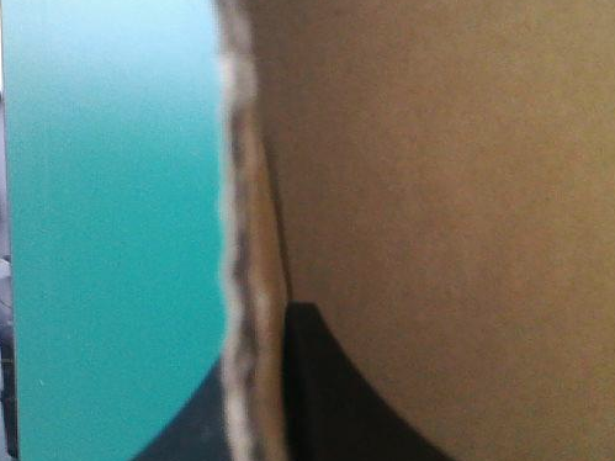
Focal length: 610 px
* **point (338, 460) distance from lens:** 2.8 in
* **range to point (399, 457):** 2.8 in
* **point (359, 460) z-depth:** 2.8 in
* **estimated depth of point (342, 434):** 3.0 in
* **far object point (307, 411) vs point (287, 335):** point (287, 335)
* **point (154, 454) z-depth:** 2.8 in
